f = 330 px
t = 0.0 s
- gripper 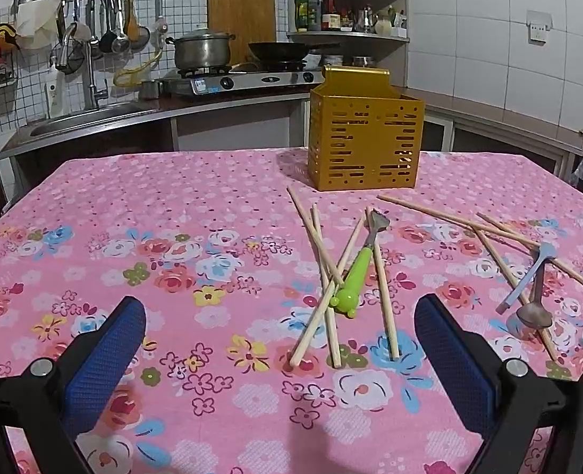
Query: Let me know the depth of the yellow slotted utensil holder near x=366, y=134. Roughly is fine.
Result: 0.41 m.
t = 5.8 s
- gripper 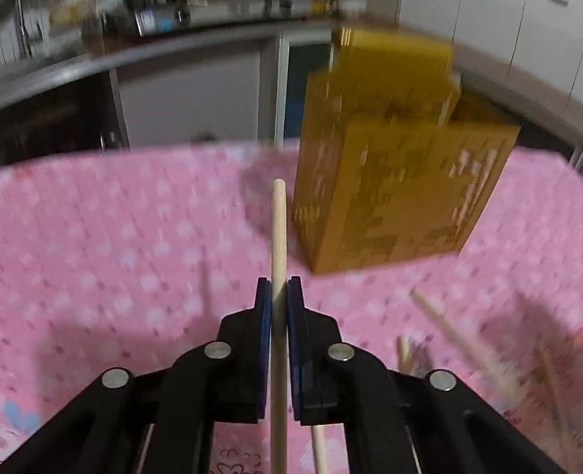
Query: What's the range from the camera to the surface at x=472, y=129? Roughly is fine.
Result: 0.18 m.
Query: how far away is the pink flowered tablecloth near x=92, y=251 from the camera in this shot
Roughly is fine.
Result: 0.24 m.
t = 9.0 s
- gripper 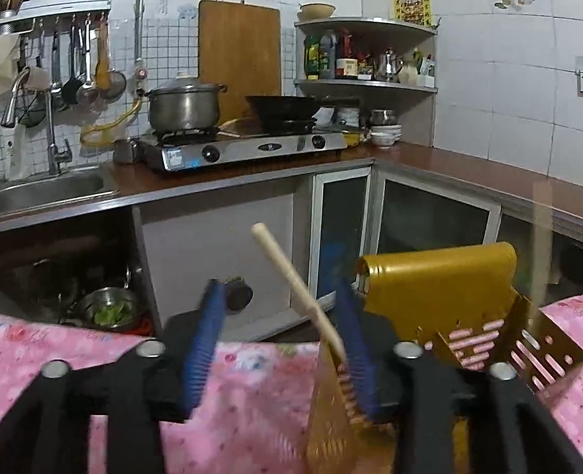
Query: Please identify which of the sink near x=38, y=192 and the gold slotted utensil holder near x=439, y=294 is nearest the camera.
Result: The gold slotted utensil holder.
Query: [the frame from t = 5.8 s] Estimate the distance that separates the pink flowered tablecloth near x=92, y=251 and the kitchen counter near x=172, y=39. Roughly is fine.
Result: 0.78 m.
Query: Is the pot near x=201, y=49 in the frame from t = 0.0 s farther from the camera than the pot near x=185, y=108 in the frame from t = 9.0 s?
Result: Yes.
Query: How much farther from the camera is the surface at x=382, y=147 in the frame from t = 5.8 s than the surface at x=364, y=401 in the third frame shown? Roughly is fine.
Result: 0.10 m.
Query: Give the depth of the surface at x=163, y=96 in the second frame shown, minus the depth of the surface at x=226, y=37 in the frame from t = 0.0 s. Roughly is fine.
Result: -0.27 m.
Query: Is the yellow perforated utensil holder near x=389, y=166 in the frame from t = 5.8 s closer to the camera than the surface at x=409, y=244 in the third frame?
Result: Yes.
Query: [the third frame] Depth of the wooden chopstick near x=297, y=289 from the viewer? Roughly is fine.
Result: 0.14 m.
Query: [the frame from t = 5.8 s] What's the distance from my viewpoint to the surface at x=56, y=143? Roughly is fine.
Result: 0.75 m.
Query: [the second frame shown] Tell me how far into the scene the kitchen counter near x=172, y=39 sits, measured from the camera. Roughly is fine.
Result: 0.75 m.
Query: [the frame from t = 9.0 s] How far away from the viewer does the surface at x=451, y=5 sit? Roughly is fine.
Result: 1.22 m.
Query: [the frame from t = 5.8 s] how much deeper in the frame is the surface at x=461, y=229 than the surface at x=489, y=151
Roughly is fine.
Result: 0.06 m.
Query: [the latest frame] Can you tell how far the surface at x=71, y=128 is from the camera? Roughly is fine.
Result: 1.00 m.
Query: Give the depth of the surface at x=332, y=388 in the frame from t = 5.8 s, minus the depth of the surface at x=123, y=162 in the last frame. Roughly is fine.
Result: -1.05 m.
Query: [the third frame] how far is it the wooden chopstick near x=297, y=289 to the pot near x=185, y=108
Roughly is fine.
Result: 0.96 m.
